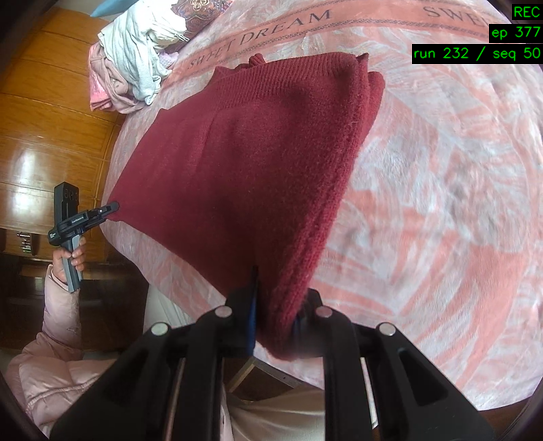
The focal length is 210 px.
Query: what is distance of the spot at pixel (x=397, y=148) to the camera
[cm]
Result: 16.1 cm
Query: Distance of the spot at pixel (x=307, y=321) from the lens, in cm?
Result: 7.5 cm
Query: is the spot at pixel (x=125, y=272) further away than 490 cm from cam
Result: no
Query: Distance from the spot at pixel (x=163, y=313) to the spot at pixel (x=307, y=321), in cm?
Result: 46.1 cm
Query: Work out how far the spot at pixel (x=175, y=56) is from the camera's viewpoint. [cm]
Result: 53.7 cm
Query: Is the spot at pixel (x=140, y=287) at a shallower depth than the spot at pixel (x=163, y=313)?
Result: no
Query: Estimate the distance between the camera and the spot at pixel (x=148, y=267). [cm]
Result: 38.5 cm
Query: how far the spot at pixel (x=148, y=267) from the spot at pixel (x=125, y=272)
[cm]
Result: 291.5 cm
